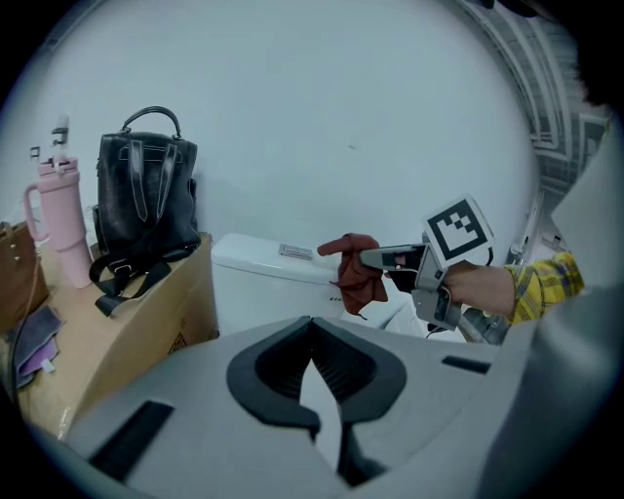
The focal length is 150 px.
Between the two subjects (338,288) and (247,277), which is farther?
(338,288)

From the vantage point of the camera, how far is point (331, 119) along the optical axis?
359mm

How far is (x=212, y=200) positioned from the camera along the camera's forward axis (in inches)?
16.20

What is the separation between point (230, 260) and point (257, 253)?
60 millimetres

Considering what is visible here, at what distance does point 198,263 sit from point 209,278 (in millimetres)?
120

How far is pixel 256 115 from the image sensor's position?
12.99 inches

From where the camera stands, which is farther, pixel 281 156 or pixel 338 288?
pixel 281 156

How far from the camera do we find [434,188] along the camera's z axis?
47.9cm

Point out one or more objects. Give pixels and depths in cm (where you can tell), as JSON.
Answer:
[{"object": "cardboard box", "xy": [128, 327]}, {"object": "toilet tank", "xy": [260, 282], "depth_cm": 30.6}]

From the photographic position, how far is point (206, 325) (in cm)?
48.2

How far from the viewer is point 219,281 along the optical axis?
0.30 m

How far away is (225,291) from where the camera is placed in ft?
1.02

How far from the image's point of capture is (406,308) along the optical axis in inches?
26.97

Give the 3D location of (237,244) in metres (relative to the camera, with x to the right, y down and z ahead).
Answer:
(-0.173, -0.010, 0.324)

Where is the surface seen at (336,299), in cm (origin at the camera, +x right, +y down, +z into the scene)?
(6.4, 12.8, 35.4)

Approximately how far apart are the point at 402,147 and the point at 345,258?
47.4 cm

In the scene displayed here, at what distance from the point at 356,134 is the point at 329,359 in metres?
0.54

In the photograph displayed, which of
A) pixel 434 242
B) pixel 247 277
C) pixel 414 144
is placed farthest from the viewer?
pixel 414 144
